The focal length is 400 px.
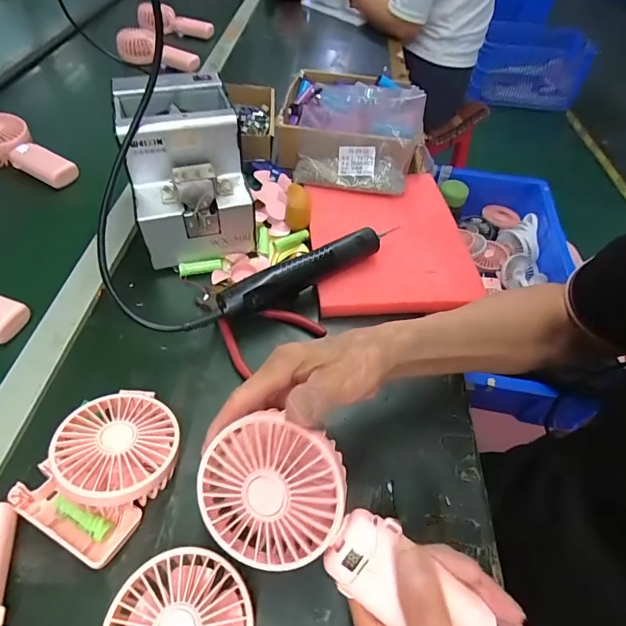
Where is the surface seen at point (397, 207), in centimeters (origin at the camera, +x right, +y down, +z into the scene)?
(10.8, -13.5, 51.8)

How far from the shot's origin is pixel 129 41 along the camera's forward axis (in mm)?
799

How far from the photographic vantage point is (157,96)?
44.6 centimetres

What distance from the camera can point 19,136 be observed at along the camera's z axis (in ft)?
1.883

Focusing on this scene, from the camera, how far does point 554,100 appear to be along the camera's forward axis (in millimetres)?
1881

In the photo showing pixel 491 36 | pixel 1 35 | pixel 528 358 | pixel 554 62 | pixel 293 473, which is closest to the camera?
pixel 293 473

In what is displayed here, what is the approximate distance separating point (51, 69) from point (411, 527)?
5.405 ft

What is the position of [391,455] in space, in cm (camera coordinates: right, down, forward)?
(6.9, 12.6, 36.0)

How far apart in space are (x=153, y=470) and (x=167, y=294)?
234mm

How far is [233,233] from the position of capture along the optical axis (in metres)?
0.470

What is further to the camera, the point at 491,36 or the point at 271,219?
the point at 491,36

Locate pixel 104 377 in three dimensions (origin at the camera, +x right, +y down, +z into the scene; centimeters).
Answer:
(-19.9, 6.2, 38.3)

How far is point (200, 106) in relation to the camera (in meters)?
0.475

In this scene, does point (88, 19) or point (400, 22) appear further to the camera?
point (88, 19)

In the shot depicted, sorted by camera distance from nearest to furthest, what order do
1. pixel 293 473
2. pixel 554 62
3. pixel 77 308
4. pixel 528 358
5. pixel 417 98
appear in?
pixel 293 473, pixel 528 358, pixel 77 308, pixel 417 98, pixel 554 62

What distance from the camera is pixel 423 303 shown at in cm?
45.2

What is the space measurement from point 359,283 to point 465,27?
0.845 metres

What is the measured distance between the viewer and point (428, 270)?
0.465m

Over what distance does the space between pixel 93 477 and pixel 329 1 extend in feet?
4.002

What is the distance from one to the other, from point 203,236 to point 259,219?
0.096m

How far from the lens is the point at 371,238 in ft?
1.524

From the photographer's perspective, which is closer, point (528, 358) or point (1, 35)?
point (528, 358)

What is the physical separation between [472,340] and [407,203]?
24.9 cm
